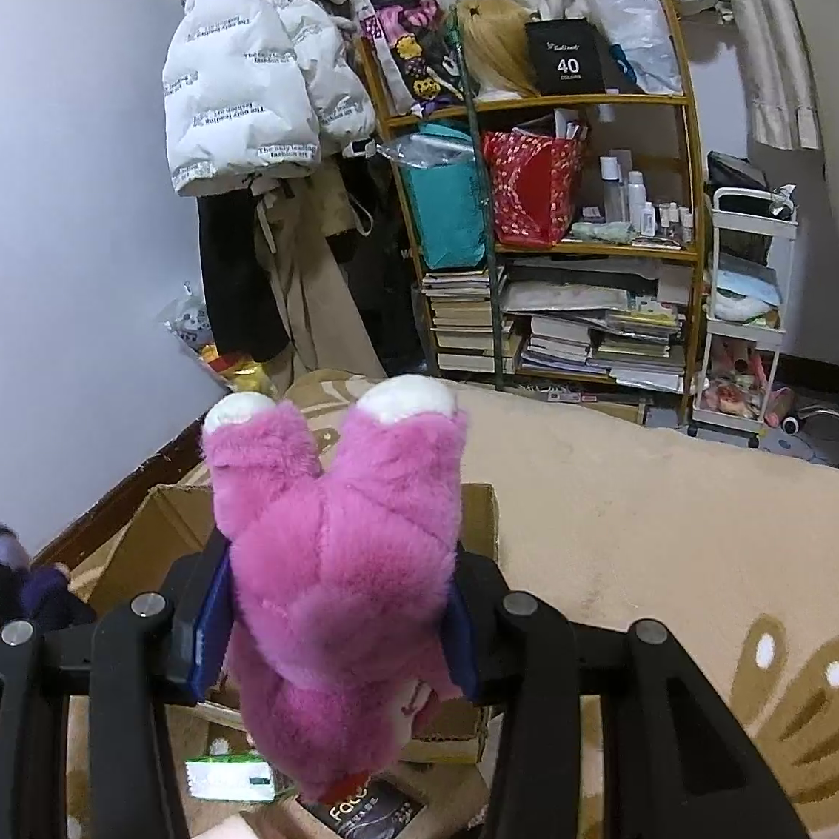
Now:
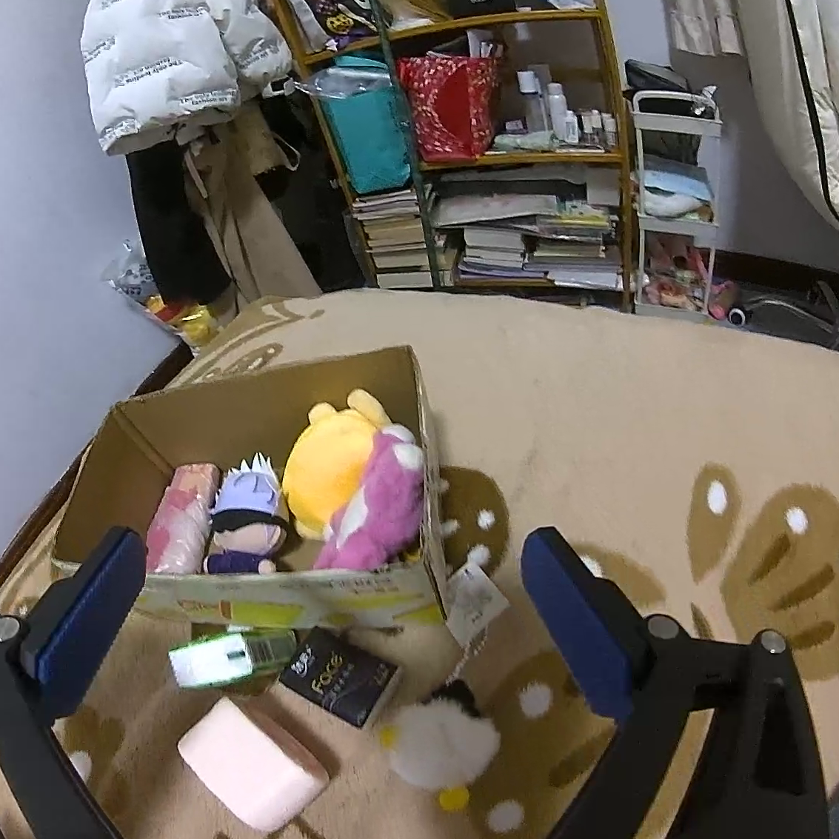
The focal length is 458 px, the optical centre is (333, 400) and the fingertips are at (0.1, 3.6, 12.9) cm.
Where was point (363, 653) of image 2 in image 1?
[389, 788]
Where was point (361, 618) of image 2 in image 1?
[393, 753]
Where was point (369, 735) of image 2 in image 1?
out of view
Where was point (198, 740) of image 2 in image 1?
out of view
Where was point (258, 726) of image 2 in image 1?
out of view
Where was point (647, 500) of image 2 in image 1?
[698, 652]
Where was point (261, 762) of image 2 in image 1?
out of view
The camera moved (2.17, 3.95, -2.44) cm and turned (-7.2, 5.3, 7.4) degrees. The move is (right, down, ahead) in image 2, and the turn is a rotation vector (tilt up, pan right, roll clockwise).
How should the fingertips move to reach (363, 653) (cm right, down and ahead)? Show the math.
Same point in image 1: (389, 788)
Lens distortion: too large to triangulate
Depth by eye ≈ 24.1 cm
Right of the camera ≈ 1.7 cm
Down from the camera ≈ 15.0 cm
From the fingertips = (right, down, depth) − fingertips = (1.7, 15.0, 24.1) − (0.1, 3.6, 12.9) = (1.6, 11.4, 11.2) cm
If I closed now, would that point be between the fingertips? no
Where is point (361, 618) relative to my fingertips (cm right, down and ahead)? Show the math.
Same point in image 1: (393, 753)
Lens distortion: too large to triangulate
Depth by eye ≈ 24.8 cm
Right of the camera ≈ 1.6 cm
Down from the camera ≈ 12.9 cm
From the fingertips = (right, down, depth) − fingertips = (1.6, 12.9, 24.8) − (0.1, 3.6, 12.9) = (1.5, 9.3, 11.9) cm
If I closed now, would that point be between the fingertips? no
